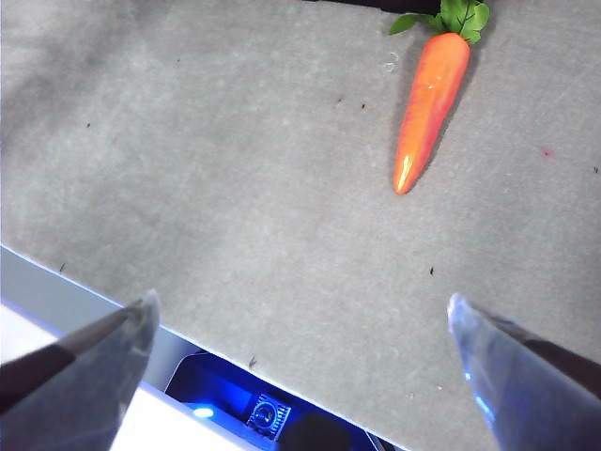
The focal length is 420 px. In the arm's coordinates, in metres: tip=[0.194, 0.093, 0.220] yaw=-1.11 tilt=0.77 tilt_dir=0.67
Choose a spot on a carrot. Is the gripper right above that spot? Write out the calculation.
Carrot: at (460, 21)
Where the gripper would land: (359, 357)
Error right in the picture ≈ 0.099 m
Error up in the picture ≈ 0.271 m
Picture right, in the arm's axes = (cos(yaw), sin(yaw)) = (cos(-1.11), sin(-1.11)) = (0.445, -0.896)
Picture up, in the arm's axes = (-sin(yaw), cos(yaw)) = (0.896, 0.445)
Move = error right · picture right + error up · picture up = 0.099 · (0.445, -0.896) + 0.271 · (0.896, 0.445) = (0.287, 0.032) m
Target = tip + move = (0.194, 0.093) + (0.287, 0.032) = (0.481, 0.125) m
Length of the move = √(0.287² + 0.032²) = 0.289 m
Lined up (within 0.02 m)? 0.289 ≥ 0.02, so no
